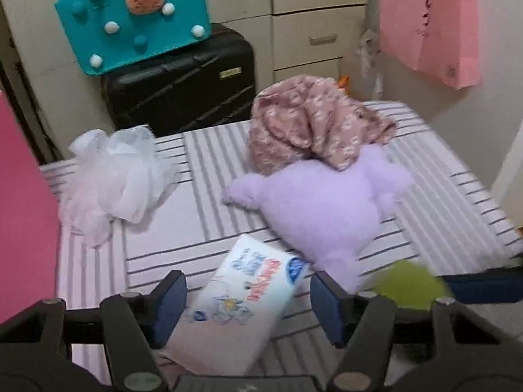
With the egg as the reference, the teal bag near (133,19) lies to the left in the picture.
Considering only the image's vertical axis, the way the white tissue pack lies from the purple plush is down.
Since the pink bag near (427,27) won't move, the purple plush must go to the right in the image to meet it.
